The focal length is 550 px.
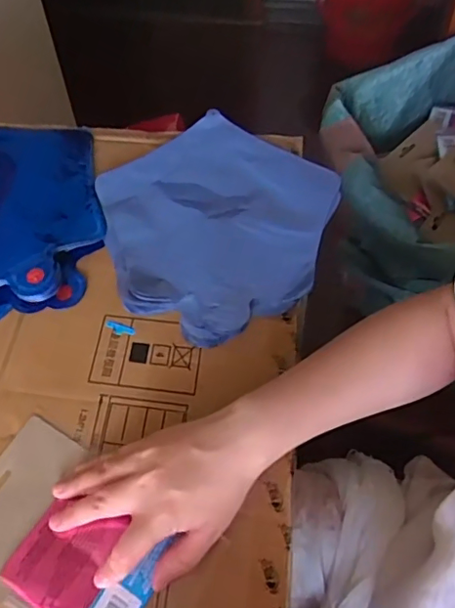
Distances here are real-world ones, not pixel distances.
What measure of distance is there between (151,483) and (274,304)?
19.6 cm

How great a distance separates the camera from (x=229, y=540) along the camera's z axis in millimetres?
400

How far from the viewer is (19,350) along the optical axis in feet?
1.536

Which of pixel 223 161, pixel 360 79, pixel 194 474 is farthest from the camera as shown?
pixel 360 79

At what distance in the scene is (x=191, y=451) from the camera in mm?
379

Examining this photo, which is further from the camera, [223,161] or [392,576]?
[223,161]

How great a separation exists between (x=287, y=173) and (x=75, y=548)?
0.404m

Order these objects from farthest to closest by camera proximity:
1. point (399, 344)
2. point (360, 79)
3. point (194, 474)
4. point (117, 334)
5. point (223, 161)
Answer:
point (360, 79) → point (223, 161) → point (117, 334) → point (399, 344) → point (194, 474)

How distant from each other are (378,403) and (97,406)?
0.222 meters

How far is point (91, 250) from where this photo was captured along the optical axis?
525mm

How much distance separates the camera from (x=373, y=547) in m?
0.508

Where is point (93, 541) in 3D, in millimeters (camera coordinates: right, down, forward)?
(-96, 167, 388)

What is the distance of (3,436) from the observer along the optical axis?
0.429 metres

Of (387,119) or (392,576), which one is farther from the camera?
(387,119)

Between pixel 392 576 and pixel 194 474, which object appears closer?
pixel 194 474

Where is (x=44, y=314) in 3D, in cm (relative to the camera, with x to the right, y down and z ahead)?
(-16.8, 0.9, 48.8)

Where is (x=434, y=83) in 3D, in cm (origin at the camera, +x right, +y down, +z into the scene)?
(30.6, -33.0, 82.7)

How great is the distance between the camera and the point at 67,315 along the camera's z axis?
48.9 cm

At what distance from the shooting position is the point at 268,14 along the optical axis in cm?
262.9

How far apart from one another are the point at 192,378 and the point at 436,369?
0.630 ft

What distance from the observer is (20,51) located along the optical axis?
1.373 metres

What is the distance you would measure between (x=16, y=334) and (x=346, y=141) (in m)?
0.491

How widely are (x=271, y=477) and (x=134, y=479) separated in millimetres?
108
